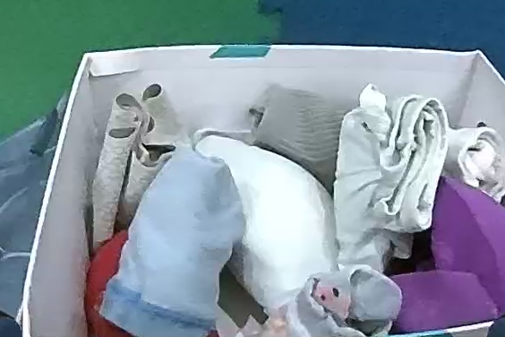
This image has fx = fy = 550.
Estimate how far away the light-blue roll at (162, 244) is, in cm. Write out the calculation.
Actual span: about 5.1 cm
Edge pixels: (127, 230), (222, 269)
Span in the image = sqrt((222 - 127)^2 + (269 - 230)^2) = 103 px
Depth = focal length * actual span / span in the image = 550 * 5.1 / 103 = 27.2 cm
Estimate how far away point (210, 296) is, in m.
0.27
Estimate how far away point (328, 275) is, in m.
0.24
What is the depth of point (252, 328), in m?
0.30
